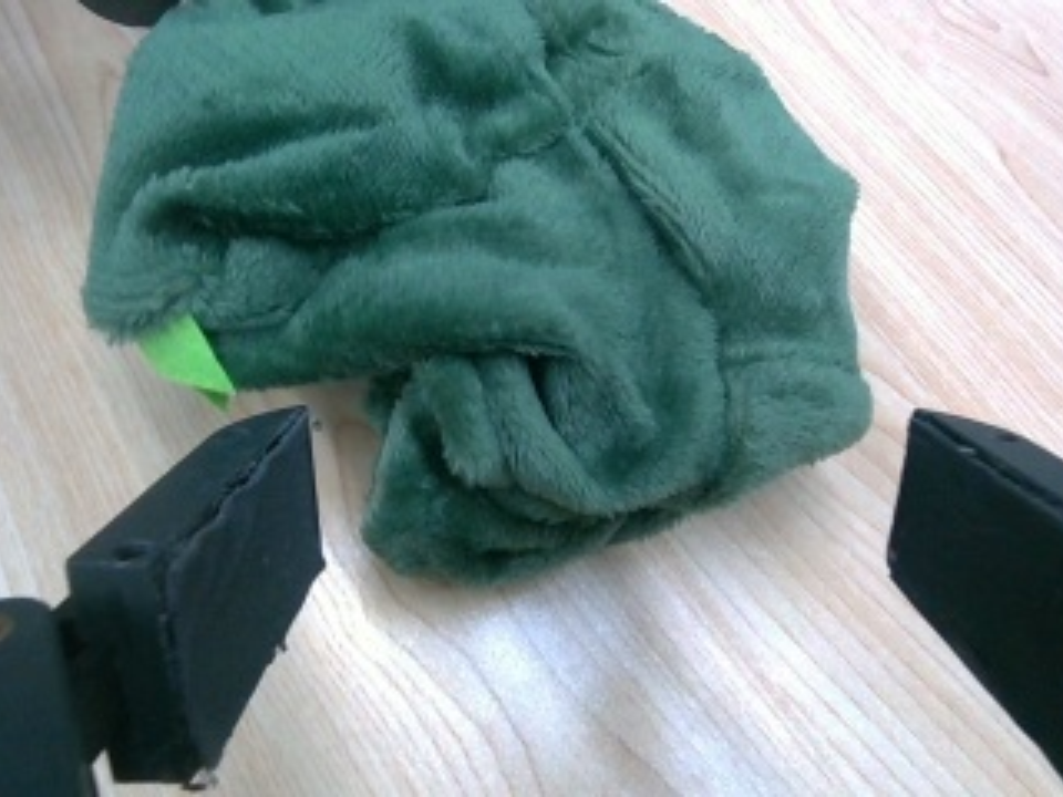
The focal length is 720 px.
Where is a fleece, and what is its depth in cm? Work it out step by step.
Location: (486, 204)
Edges: (84, 292), (845, 292)
Size in pixels = 845 − 84 = 761 px
True size ≈ 13.7 cm
Depth = focal length × true size ÷ size in pixels = 720 × 13.7 ÷ 761 = 13.0 cm
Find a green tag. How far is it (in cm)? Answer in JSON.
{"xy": [177, 350], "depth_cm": 12.0}
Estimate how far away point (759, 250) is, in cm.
13.9
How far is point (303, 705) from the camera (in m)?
0.138
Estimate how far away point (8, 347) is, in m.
0.162
